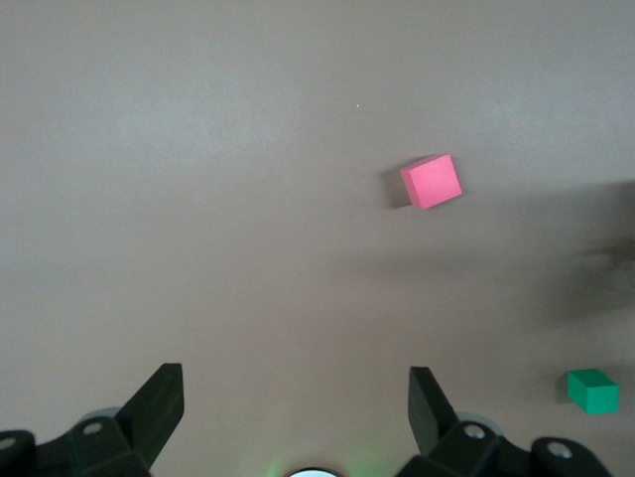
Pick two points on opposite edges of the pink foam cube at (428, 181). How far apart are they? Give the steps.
Actual size ≈ 7.0 cm
Edges: (406, 190), (455, 172)
Size in pixels = √((455 − 406)² + (190 − 172)²) = 52 px
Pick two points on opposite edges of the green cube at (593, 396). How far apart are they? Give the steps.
Actual size ≈ 7.3 cm
Edges: (593, 369), (593, 413)
Size in pixels = 413 − 369 = 44 px
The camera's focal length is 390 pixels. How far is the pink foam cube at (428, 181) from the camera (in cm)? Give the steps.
Distance from the camera = focal length × actual size / size in pixels = 390 × 7.0 / 52 = 52.5 cm
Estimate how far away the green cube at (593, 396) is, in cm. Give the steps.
Distance from the camera = focal length × actual size / size in pixels = 390 × 7.3 / 44 = 64.7 cm
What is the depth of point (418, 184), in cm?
53.2
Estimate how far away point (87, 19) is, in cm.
54.0
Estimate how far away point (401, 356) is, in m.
0.66
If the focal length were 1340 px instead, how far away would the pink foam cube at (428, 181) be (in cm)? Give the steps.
Distance from the camera = focal length × actual size / size in pixels = 1340 × 7.0 / 52 = 180.4 cm
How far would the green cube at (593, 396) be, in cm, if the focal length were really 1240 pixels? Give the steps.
Distance from the camera = focal length × actual size / size in pixels = 1240 × 7.3 / 44 = 205.7 cm
